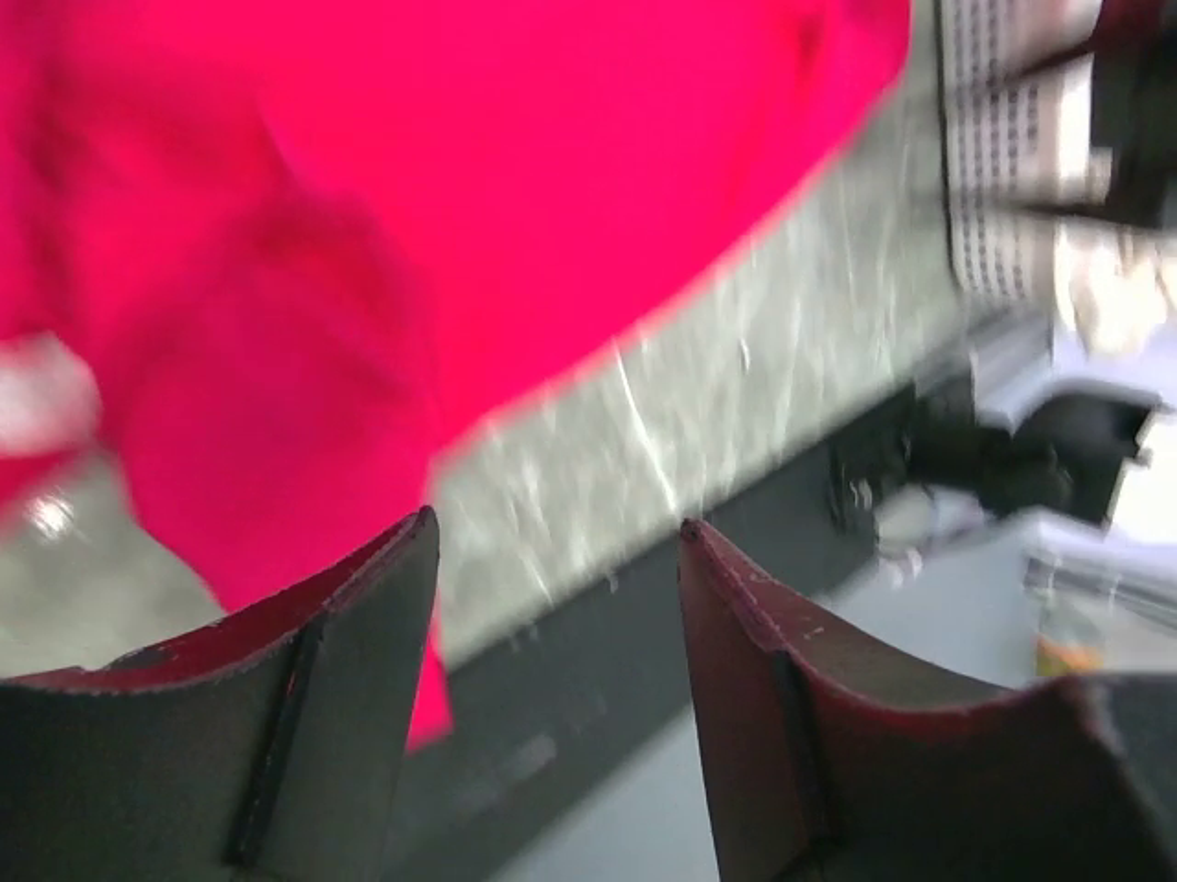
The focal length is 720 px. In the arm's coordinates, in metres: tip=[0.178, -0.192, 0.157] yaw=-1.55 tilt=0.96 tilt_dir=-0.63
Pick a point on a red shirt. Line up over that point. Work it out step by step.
Red shirt: at (460, 184)
Going straight down, the gripper lands at: (316, 443)
Error right in the image ≈ 0.062 m
Error up in the image ≈ 0.095 m
Image right, in the arm's axes = (cos(yaw), sin(yaw)) = (cos(-1.55), sin(-1.55)) = (0.021, -1.000)
Image up, in the arm's axes = (-sin(yaw), cos(yaw)) = (1.000, 0.021)
Move = error right × image right + error up × image up = 0.062 × (0.021, -1.000) + 0.095 × (1.000, 0.021) = (0.096, -0.060) m
Goal = tip + move = (0.178, -0.192) + (0.096, -0.060) = (0.274, -0.252) m
Distance to move = √(0.096² + (-0.060)²) = 0.113 m
Already lined up (within 0.02 m)? 0.113 ≥ 0.02, so no
